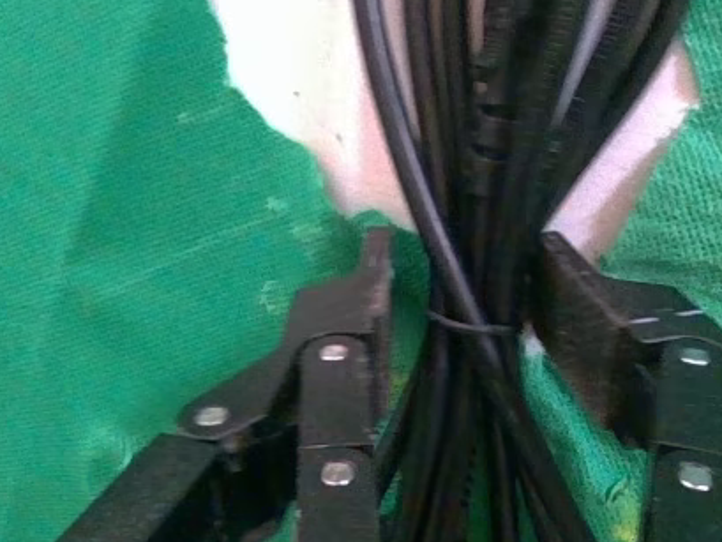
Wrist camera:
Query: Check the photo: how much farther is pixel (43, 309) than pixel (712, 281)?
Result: ~1.6 inches.
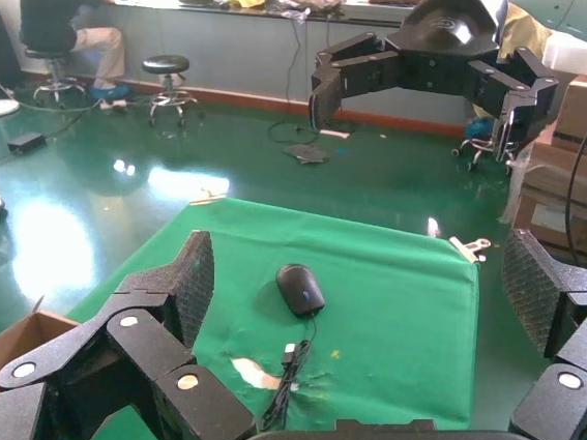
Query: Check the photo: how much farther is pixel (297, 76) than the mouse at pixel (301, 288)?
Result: ~106.1 inches.
